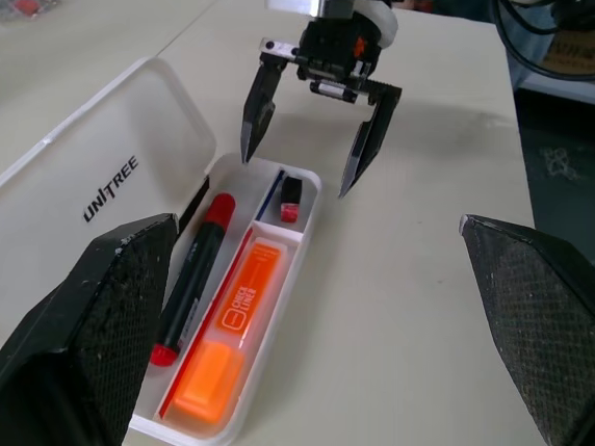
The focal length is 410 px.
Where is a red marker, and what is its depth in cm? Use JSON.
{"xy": [187, 292], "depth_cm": 24.1}
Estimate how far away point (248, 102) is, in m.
0.304
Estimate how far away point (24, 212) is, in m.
0.198
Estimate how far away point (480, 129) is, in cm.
40.0
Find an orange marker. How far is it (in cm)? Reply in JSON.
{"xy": [212, 381], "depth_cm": 20.8}
